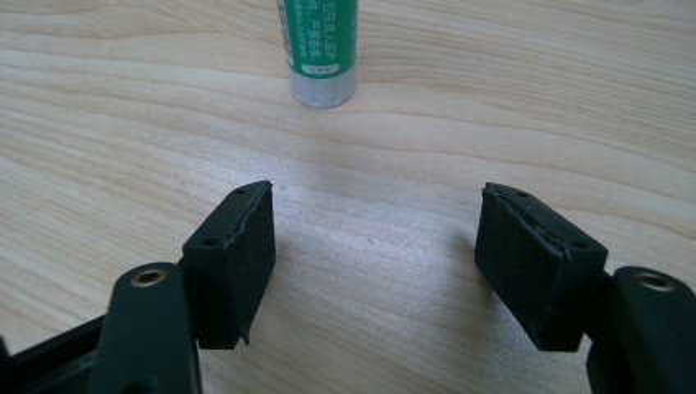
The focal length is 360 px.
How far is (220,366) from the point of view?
9.1 centimetres

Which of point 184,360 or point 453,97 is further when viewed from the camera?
point 453,97

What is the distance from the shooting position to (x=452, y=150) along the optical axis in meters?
0.125

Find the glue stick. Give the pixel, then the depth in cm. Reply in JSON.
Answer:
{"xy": [322, 50], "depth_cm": 11.2}

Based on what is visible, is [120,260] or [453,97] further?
[453,97]

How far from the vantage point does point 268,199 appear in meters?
0.086

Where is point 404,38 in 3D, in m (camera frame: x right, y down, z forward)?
(0.025, -0.068, 0.153)

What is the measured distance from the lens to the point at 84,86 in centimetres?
13.9

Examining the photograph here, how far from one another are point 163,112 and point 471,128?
0.373 feet

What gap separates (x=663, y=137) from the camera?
0.128 metres

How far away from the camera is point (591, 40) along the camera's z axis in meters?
0.154

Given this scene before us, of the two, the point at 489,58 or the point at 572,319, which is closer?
the point at 572,319

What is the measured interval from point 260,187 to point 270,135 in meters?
0.048

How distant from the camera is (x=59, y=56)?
5.78 inches

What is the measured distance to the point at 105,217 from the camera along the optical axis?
0.111 m

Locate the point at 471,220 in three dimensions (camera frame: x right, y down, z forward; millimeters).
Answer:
(39, 8, 111)

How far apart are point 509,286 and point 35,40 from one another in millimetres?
203

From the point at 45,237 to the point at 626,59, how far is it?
0.223 metres
